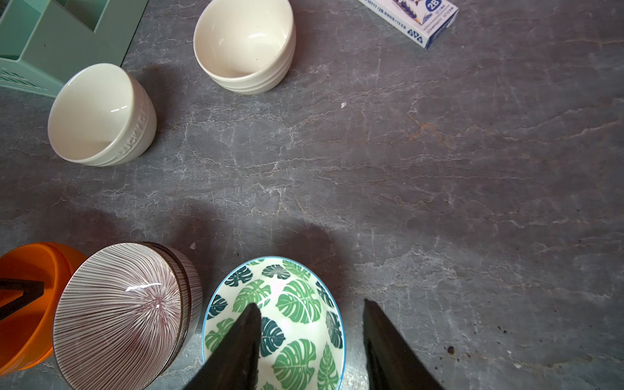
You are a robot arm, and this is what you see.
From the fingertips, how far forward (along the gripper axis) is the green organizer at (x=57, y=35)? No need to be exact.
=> 25 cm
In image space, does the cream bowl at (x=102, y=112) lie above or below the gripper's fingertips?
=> above
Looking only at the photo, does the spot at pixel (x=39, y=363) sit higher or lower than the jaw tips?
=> lower
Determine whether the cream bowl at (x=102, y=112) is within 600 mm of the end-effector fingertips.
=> yep
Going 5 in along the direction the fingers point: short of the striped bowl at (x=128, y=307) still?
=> nope
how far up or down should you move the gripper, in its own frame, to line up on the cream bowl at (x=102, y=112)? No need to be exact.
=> up: 4 cm
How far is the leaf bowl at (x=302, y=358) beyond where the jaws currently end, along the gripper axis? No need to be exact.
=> 6 cm
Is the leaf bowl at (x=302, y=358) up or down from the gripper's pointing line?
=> down
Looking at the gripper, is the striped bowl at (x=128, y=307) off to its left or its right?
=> left
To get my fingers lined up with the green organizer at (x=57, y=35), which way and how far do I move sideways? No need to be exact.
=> left: 31 cm
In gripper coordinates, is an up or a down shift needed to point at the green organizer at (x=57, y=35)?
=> up
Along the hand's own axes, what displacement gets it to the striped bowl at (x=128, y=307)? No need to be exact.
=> left: 18 cm, down: 11 cm, forward: 9 cm
